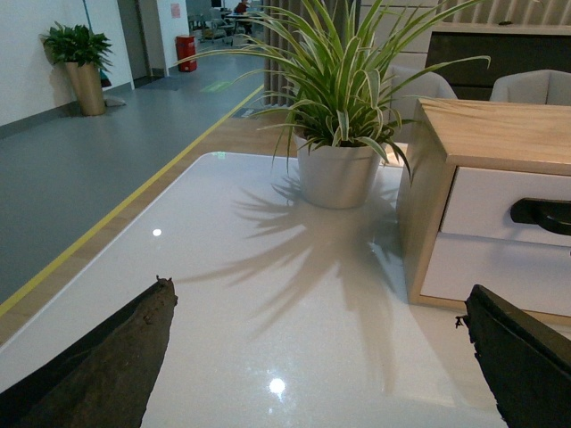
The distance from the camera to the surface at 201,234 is 61.4 centimeters.
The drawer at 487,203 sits 37.1 centimeters from the camera.
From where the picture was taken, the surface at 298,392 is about 36.4 centimeters away.
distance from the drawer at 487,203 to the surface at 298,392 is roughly 27.8 centimeters
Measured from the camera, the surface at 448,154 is 36.0 centimeters away.
